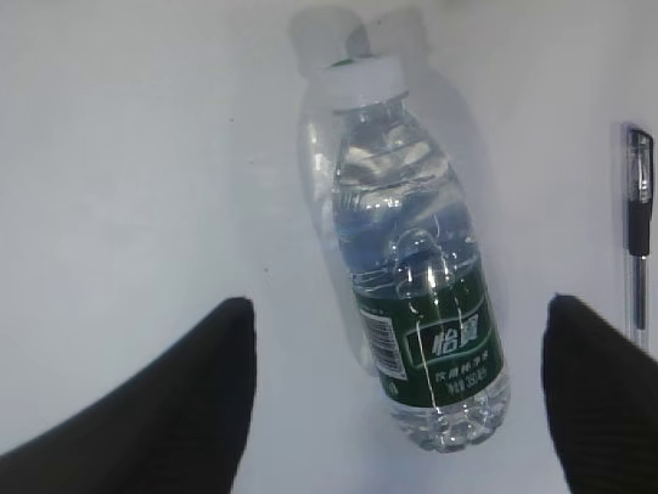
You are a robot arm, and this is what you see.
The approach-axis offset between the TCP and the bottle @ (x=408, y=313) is 11 cm.
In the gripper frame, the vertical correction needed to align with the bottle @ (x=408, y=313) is 7 cm down.
